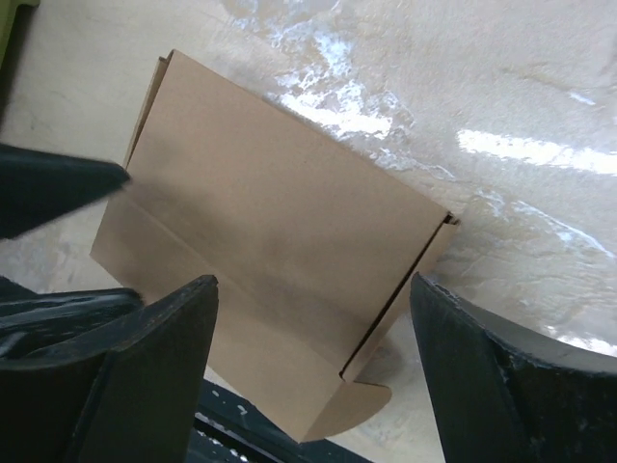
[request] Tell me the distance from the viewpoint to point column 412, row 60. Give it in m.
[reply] Looks like 0.206 meters.
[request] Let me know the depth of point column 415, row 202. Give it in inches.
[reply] The camera is 6.4 inches from point column 415, row 202.
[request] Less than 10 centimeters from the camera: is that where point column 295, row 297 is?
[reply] no
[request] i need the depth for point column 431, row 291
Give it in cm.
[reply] It's roughly 12.3 centimeters from the lens.
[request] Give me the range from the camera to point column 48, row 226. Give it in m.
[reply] Maybe 0.345 meters.
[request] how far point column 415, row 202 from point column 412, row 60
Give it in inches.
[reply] I'd say 3.7 inches.
